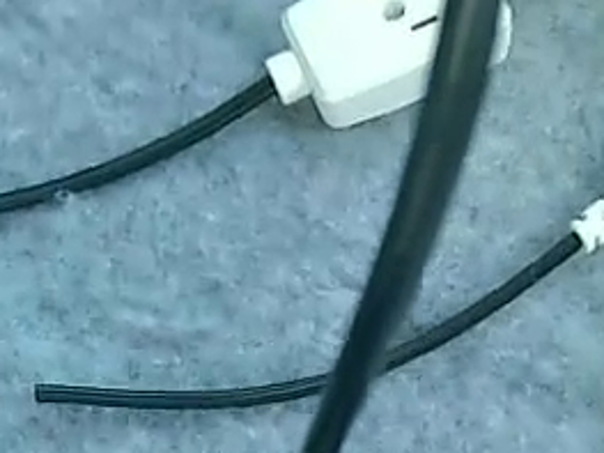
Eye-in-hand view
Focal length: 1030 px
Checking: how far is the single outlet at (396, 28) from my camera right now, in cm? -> 24.0 centimetres from the camera.
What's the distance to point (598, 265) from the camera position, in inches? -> It's 9.4 inches away.
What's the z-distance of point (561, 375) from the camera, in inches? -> It's roughly 9.1 inches from the lens.
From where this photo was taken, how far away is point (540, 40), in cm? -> Around 26.2 centimetres.
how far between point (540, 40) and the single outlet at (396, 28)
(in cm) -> My estimate is 4.5 centimetres.
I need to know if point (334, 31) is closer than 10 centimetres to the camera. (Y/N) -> N
